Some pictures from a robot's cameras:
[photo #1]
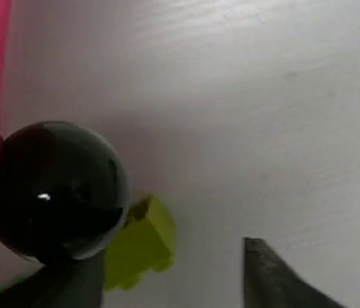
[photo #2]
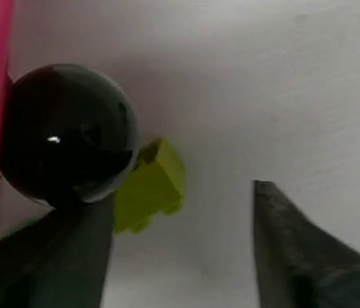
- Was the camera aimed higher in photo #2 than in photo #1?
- no
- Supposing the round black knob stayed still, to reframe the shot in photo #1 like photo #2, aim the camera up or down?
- down
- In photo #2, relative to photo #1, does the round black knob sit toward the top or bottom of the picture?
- top
